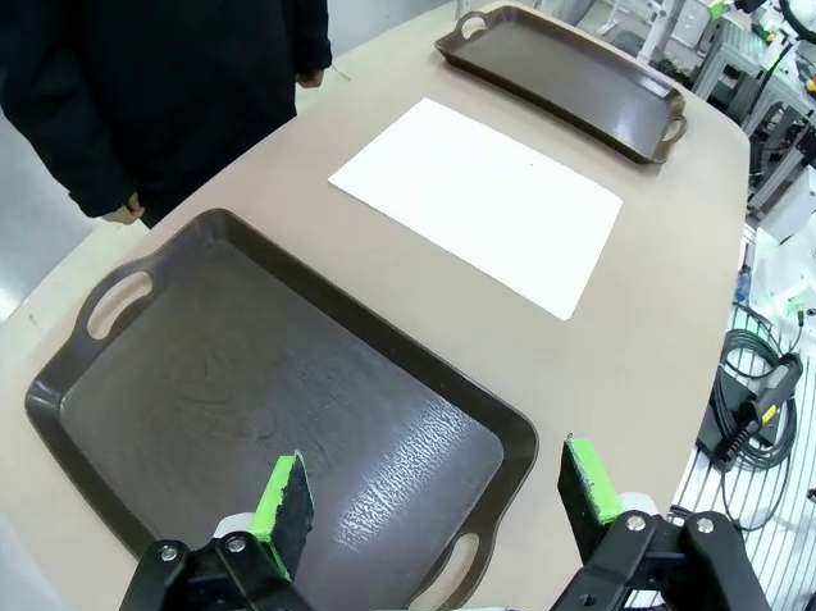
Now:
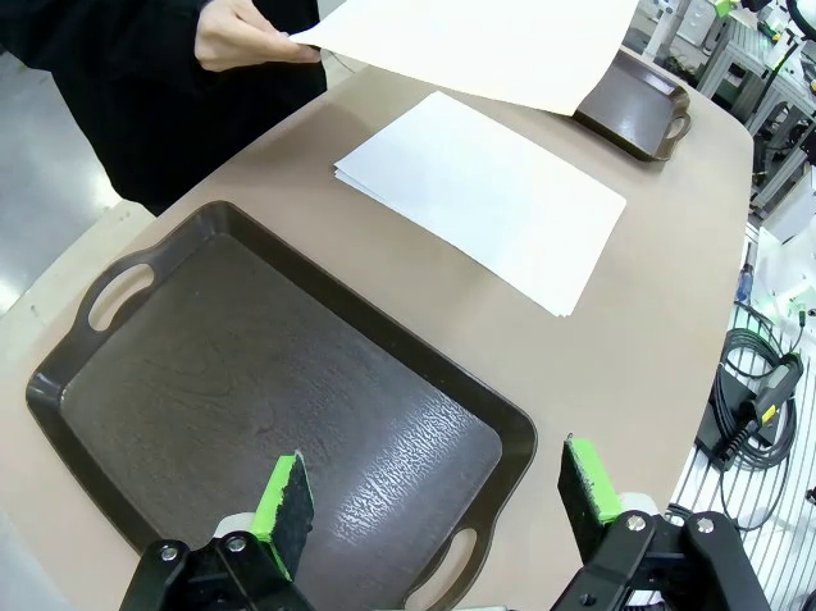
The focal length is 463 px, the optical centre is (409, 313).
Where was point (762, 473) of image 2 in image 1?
[764, 473]
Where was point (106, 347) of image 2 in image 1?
[106, 355]
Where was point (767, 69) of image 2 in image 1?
[762, 70]
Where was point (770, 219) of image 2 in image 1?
[767, 220]
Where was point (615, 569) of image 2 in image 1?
on the gripper
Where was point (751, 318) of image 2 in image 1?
[750, 318]
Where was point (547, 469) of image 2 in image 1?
[548, 471]
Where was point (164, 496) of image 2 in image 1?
[165, 504]
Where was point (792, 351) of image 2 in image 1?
[791, 351]
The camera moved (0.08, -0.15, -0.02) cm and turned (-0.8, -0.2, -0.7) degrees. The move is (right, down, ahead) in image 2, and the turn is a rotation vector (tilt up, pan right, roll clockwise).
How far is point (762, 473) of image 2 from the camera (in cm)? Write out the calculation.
Match in image 1: (764, 473)
Lens distortion: too large to triangulate
Depth ~ 52.8 cm
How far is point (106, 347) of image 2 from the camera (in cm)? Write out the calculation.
Match in image 1: (106, 355)
Lens distortion: too large to triangulate
Depth ~ 37.2 cm
